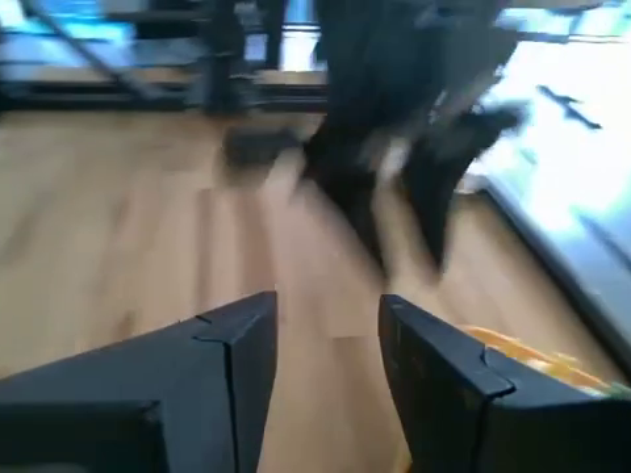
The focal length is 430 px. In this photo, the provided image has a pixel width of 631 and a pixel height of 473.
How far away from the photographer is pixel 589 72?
327.4 cm

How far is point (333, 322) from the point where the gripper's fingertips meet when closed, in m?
0.333

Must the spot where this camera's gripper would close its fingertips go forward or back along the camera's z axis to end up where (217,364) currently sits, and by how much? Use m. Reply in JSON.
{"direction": "back", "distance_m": 0.044}

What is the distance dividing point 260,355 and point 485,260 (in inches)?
19.70

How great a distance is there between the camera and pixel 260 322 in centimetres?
8.8

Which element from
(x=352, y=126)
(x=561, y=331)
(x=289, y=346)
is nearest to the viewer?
(x=352, y=126)

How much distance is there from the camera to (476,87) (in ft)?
0.626

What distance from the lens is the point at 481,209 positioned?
60.6 cm

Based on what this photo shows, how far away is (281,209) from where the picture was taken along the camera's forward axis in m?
0.556

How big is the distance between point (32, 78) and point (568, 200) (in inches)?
88.32

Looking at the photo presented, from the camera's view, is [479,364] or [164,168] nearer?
[479,364]

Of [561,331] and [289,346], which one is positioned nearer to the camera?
[289,346]

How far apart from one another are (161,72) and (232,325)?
81.6cm

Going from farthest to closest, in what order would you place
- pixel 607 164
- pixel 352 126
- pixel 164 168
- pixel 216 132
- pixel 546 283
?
pixel 607 164 > pixel 216 132 > pixel 164 168 > pixel 546 283 > pixel 352 126

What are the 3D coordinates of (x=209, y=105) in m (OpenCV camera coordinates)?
(-0.180, -0.222, 0.712)

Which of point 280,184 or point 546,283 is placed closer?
point 546,283

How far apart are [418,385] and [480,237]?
0.519 m

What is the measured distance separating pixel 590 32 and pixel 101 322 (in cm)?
400.2

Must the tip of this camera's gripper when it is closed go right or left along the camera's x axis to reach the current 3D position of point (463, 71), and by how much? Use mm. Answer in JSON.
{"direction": "right", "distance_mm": 59}

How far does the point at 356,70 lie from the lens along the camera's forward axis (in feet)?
0.731

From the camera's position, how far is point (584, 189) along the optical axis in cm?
224.4

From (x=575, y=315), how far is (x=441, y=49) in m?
0.407

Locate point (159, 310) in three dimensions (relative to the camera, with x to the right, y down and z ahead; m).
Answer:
(-0.156, 0.074, 0.419)

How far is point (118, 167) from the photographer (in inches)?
22.88

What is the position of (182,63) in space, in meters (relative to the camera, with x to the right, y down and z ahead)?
(-0.265, -0.343, 0.827)

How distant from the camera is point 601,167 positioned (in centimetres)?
243.2

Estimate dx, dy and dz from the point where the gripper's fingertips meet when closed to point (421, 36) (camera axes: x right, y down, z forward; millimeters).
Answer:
(44, -111, 89)
